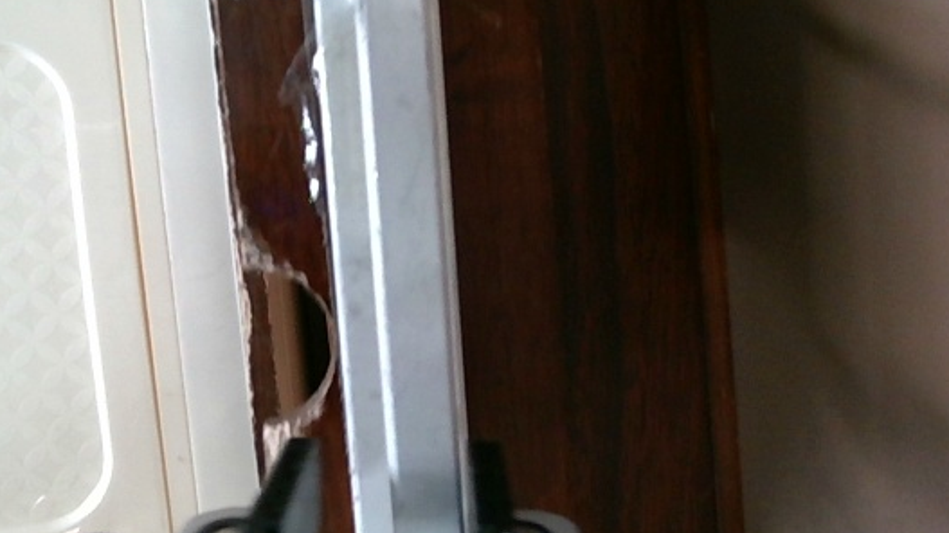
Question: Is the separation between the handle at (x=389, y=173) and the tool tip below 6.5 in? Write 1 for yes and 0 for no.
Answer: 1

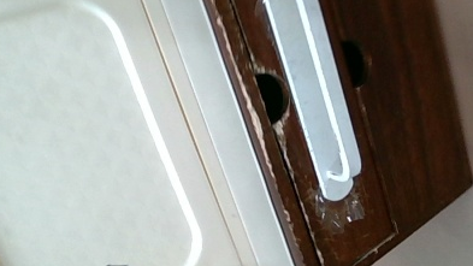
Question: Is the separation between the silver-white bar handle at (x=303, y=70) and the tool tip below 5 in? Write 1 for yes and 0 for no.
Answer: 0

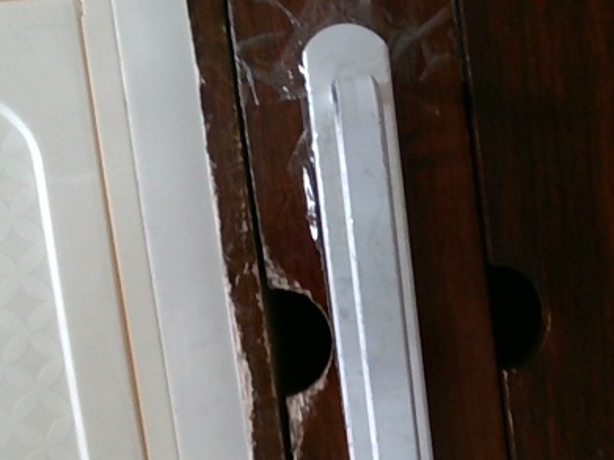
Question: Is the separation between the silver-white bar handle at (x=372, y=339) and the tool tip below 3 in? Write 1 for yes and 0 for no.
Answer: 1

